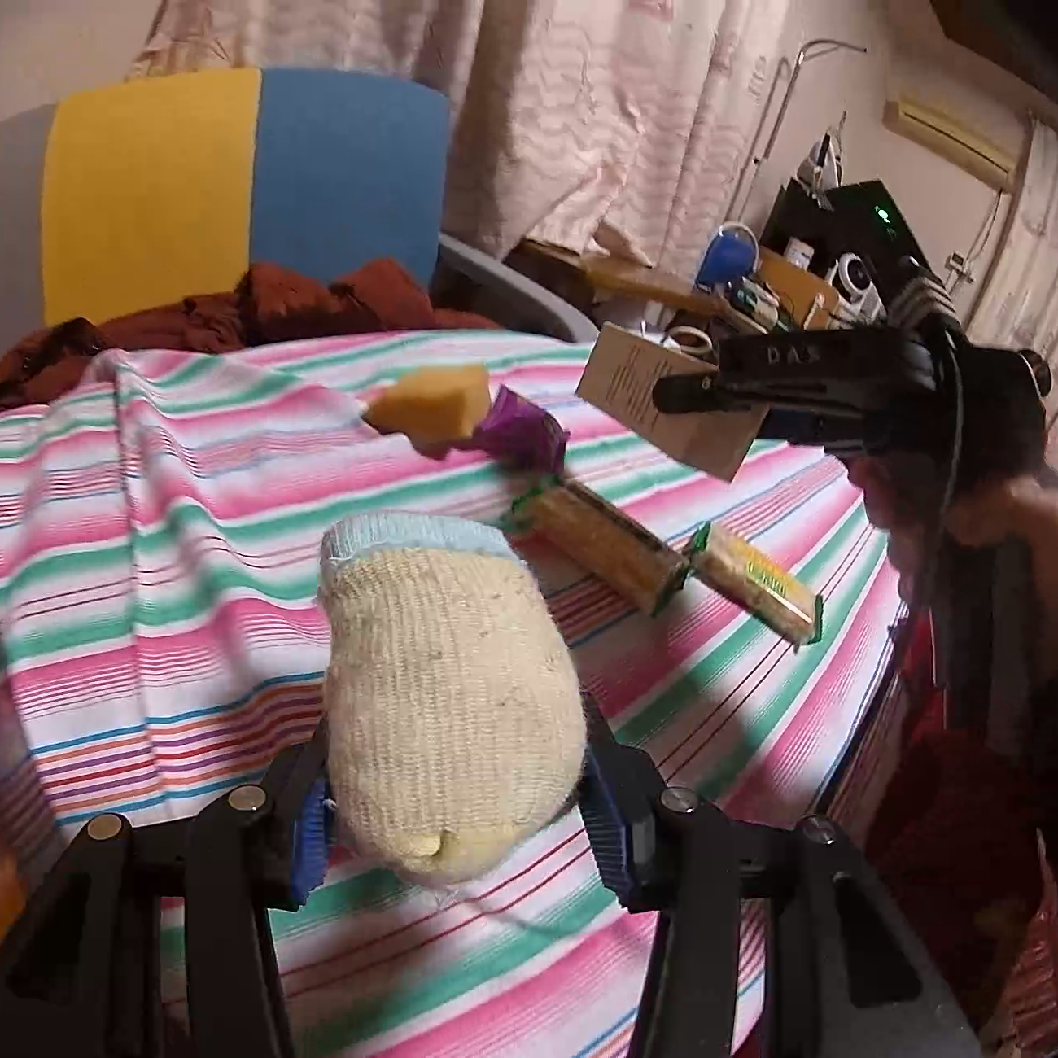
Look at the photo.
true width of the cream knitted sock at pixel 449,692: 0.051 m
more remote of the cream knitted sock at pixel 449,692 and the striped desk at pixel 164,587: the striped desk
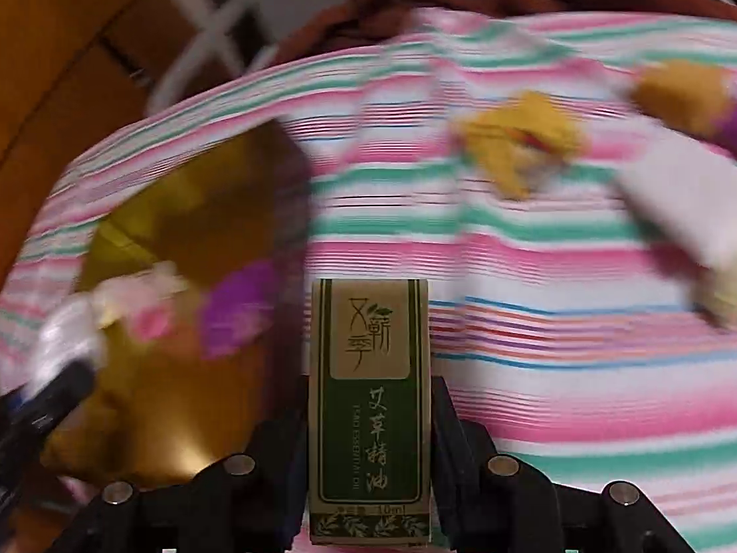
true width of the green box at pixel 368,406: 0.029 m
more remote of the white box at pixel 696,203 and the green box at pixel 368,406: the white box
